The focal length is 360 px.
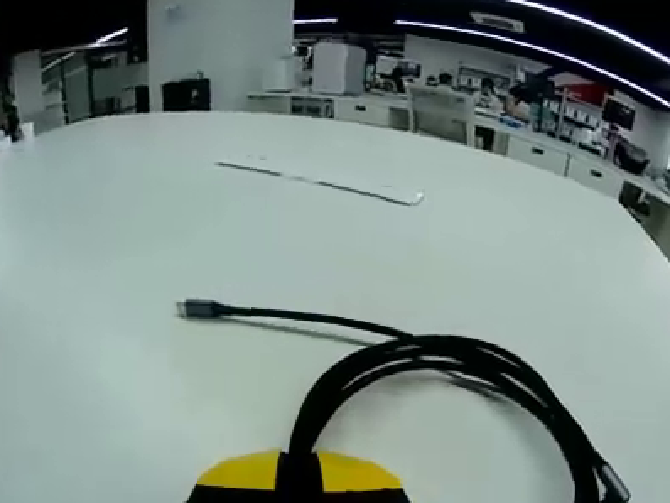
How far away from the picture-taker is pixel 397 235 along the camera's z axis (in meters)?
0.330

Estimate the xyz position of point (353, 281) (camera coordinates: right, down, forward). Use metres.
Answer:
(0.013, 0.021, 0.254)

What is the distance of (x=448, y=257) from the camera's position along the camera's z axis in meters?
0.302

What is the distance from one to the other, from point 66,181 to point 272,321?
514mm

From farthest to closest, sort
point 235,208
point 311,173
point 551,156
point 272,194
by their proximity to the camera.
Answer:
point 551,156 → point 311,173 → point 272,194 → point 235,208

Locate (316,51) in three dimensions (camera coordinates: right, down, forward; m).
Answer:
(-0.100, -1.519, 2.388)

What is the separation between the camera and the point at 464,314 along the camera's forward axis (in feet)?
0.753

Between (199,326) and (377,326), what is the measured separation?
104 mm

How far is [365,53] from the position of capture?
244.8cm

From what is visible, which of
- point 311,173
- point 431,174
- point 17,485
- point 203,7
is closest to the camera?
point 17,485

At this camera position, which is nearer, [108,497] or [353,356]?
[108,497]

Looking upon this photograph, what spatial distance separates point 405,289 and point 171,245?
19.4 cm

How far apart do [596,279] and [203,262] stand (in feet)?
1.265

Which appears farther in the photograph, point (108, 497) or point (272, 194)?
point (272, 194)

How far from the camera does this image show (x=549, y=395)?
0.494 ft

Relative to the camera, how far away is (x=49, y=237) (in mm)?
287

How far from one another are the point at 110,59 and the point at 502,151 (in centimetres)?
597.5

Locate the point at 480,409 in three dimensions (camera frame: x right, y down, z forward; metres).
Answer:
(0.077, 0.078, 0.160)

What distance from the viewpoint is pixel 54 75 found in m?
4.137

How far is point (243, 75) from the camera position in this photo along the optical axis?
112.37 inches

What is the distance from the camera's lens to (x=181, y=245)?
282 millimetres

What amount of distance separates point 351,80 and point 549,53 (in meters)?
4.585

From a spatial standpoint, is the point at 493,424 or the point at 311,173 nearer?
the point at 493,424
